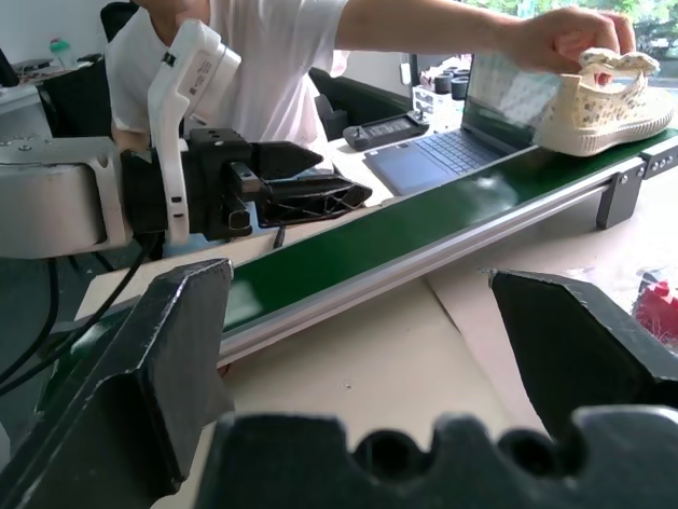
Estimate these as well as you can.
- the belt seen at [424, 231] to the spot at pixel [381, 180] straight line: 0.393 m
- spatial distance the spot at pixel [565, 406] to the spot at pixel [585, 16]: 0.480 m
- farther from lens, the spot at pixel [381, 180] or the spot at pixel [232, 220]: The spot at pixel [381, 180]
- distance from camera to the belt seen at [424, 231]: 0.373 m
